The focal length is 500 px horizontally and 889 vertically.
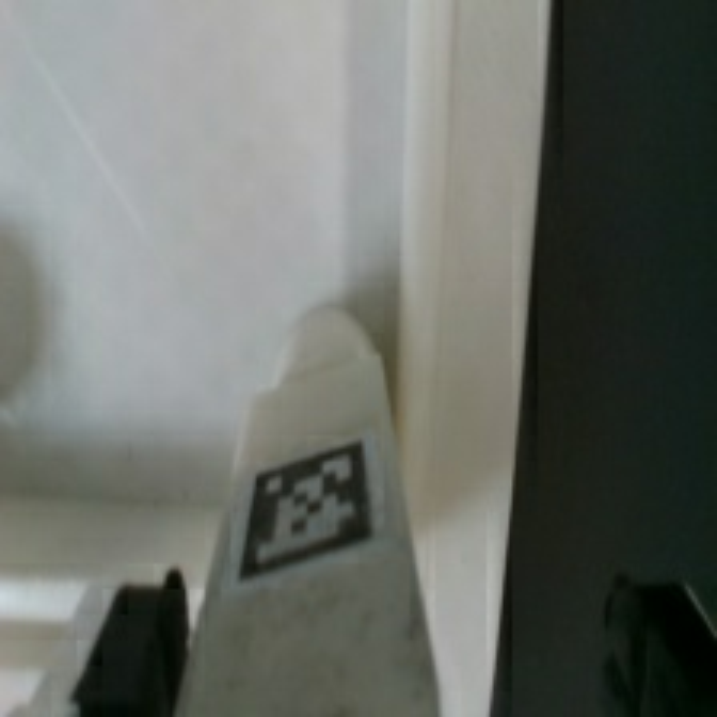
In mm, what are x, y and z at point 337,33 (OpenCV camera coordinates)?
(-7, -46, 129)

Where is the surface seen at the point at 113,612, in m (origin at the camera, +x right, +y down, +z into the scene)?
(-0.038, 0.022, 0.076)

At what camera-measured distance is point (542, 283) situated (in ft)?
0.479

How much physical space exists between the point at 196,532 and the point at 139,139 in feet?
0.195

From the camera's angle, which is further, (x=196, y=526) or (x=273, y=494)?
(x=196, y=526)

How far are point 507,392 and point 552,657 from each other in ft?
0.242

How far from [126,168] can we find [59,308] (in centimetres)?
2.8

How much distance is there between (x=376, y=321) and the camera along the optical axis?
0.460ft

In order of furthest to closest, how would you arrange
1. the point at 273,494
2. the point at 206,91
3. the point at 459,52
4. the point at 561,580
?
the point at 561,580 → the point at 206,91 → the point at 459,52 → the point at 273,494

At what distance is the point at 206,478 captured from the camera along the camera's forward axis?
14.3 centimetres

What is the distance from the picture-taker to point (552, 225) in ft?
0.470

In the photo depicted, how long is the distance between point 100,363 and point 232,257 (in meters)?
0.039

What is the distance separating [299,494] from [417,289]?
50 mm

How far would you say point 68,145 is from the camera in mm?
129

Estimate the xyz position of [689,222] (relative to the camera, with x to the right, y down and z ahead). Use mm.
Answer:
(94, -21, 146)

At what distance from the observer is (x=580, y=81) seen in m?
0.138

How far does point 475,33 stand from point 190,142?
2.86 inches

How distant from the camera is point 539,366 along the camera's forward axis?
150 mm

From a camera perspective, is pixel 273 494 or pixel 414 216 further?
pixel 414 216

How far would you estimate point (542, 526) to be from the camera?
0.519ft

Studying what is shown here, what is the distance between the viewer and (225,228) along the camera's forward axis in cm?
13.5

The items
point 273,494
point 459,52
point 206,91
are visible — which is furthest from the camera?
point 206,91

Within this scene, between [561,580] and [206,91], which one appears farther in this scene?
[561,580]
